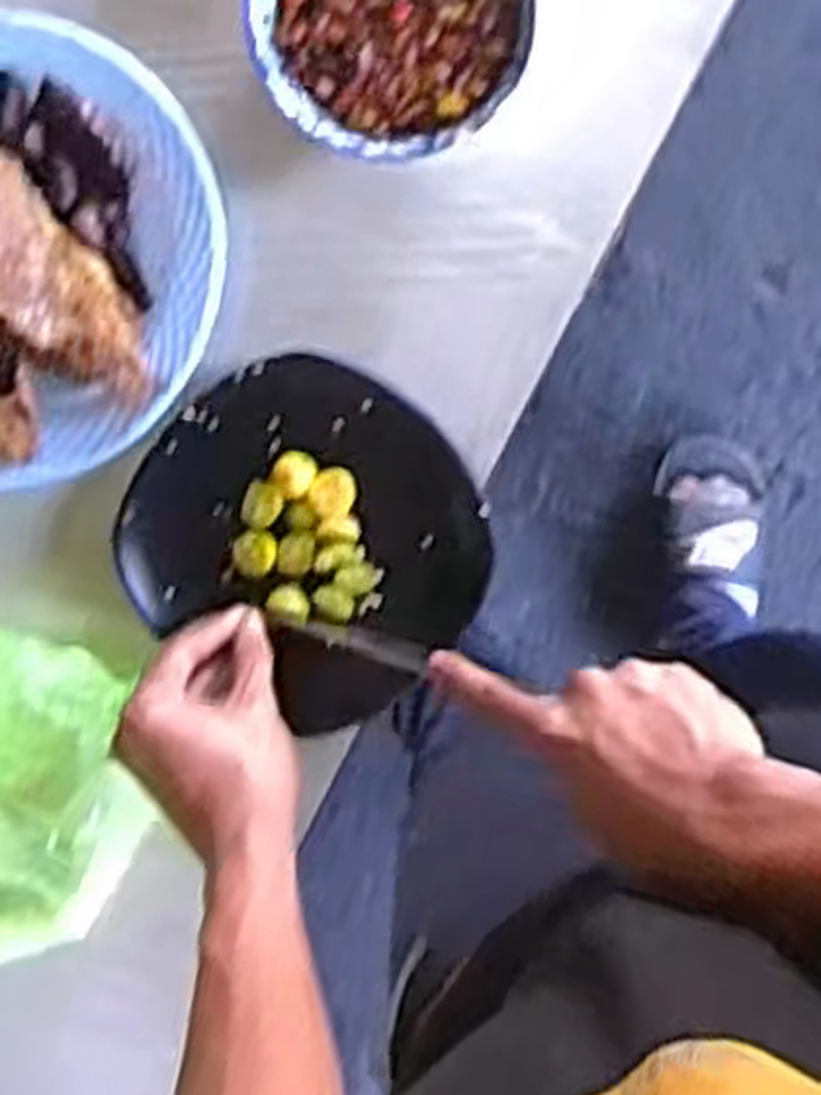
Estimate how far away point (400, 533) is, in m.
0.77
